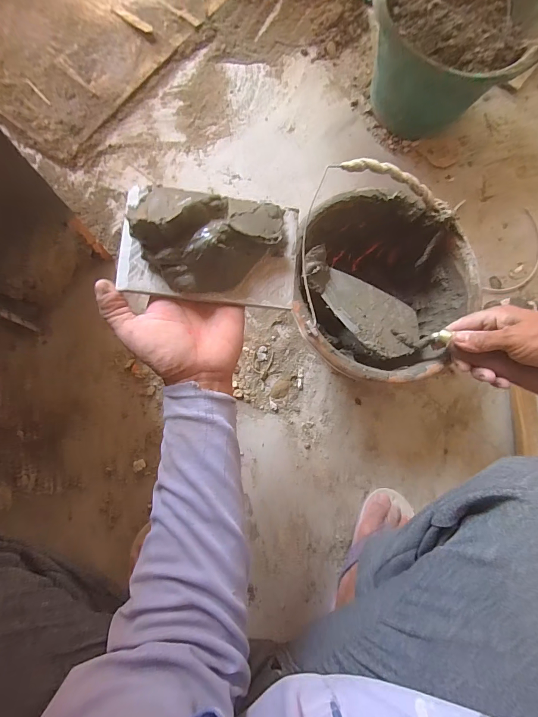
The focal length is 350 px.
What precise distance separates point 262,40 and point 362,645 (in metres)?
0.960

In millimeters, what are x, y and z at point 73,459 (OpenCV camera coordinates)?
(-307, 159, 547)

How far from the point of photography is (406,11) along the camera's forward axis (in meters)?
0.531

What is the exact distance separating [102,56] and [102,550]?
34.64 inches

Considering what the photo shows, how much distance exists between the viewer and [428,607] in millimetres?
231

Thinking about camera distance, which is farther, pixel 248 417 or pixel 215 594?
pixel 248 417

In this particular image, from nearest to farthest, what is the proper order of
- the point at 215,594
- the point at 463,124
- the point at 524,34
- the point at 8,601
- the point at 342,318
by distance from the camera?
the point at 8,601, the point at 215,594, the point at 342,318, the point at 524,34, the point at 463,124

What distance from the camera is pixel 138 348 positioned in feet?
0.908

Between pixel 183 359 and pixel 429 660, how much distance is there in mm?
267

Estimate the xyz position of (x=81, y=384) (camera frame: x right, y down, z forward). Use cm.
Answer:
(-30.9, 4.3, 57.4)

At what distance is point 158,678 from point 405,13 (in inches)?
33.04

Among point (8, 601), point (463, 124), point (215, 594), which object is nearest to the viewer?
point (8, 601)

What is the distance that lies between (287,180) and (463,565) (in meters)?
0.637

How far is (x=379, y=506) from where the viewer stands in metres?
0.534

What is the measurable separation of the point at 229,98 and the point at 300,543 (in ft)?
2.663

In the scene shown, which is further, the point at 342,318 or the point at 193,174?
the point at 193,174

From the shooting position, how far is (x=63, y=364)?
0.575m

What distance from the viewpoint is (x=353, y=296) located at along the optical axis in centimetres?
46.1

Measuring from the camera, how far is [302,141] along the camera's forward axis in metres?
0.662

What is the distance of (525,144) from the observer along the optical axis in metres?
0.674

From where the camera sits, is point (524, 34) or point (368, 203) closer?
point (368, 203)

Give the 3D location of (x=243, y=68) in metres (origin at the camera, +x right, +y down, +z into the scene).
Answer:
(-0.050, -0.571, 0.683)

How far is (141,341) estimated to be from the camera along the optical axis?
0.275 metres
